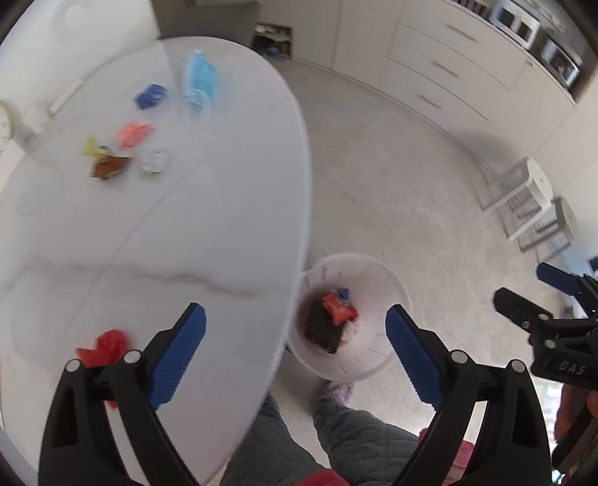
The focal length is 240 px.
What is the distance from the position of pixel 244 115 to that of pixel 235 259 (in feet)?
0.680

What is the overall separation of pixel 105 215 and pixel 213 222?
16.1cm

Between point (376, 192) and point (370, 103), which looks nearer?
point (376, 192)

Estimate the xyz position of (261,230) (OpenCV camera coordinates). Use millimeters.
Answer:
(-37, -12, 231)

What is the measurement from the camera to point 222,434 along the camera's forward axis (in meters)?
0.158

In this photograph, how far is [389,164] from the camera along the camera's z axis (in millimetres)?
1213

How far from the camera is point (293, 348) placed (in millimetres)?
393

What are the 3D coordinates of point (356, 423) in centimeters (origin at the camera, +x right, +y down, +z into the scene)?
(13.3, 41.1, 41.6)

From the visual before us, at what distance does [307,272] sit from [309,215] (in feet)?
0.753

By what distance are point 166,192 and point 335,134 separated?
1229 mm

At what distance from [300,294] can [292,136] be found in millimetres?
336

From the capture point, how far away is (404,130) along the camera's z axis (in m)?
1.332

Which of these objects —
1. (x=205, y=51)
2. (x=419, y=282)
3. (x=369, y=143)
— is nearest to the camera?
(x=205, y=51)

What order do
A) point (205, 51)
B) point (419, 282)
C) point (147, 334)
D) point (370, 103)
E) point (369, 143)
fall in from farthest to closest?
point (370, 103)
point (369, 143)
point (419, 282)
point (205, 51)
point (147, 334)

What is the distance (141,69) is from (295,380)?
113.3 centimetres

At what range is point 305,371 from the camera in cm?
83.5

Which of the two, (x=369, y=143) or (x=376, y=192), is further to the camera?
(x=369, y=143)

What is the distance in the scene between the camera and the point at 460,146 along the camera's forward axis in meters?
1.337

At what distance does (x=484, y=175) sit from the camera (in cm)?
126.8

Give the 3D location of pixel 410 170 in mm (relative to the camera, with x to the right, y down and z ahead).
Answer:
(635, -410, 1207)

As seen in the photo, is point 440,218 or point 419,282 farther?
point 440,218

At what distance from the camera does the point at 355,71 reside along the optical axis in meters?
1.399

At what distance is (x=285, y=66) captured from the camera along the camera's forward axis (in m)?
1.552
